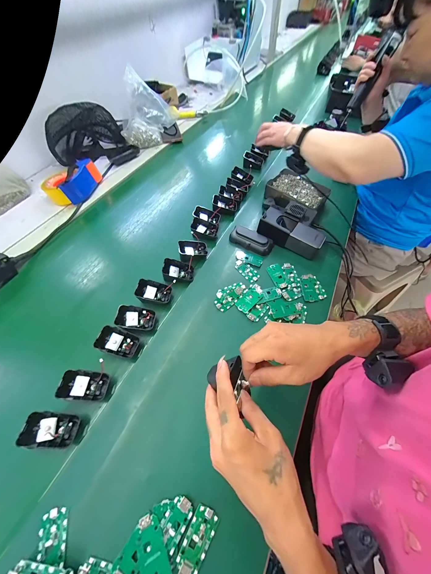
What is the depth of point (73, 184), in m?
0.621
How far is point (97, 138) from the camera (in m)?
0.689
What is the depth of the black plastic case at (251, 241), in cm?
55.9
